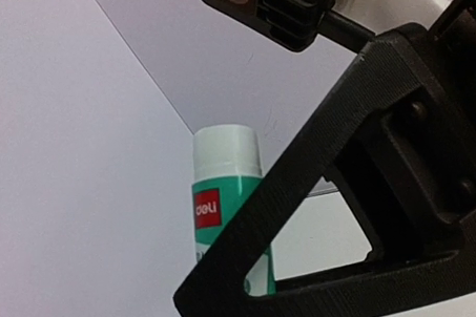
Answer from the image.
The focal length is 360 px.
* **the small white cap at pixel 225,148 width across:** 17 millimetres.
